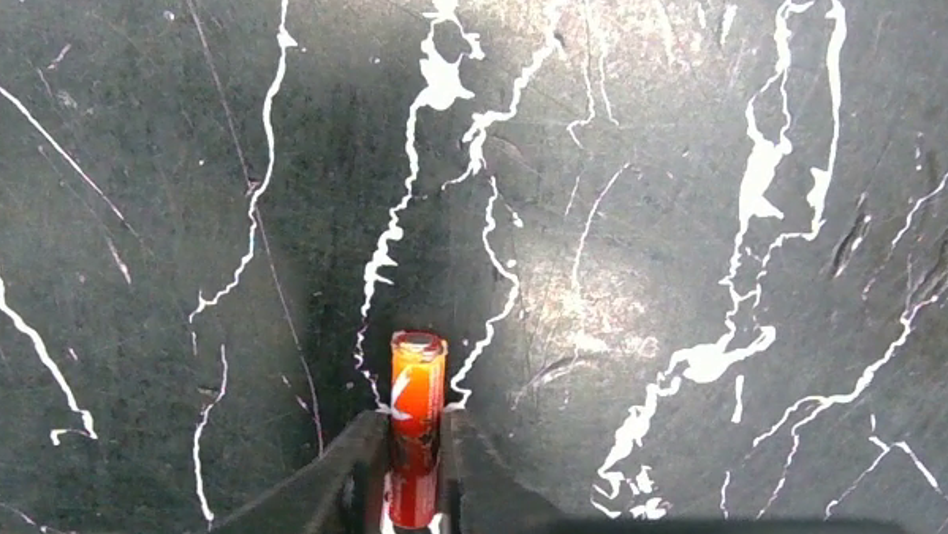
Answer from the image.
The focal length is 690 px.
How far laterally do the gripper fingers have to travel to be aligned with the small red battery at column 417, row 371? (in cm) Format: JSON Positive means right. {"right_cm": 0.2}
